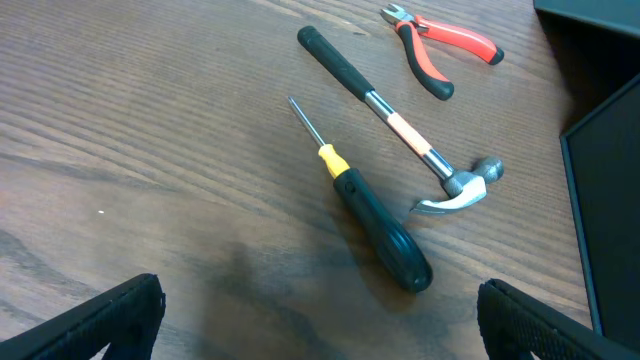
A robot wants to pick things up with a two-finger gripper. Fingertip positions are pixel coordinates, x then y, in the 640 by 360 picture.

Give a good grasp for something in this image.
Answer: [[337, 230], [391, 199]]

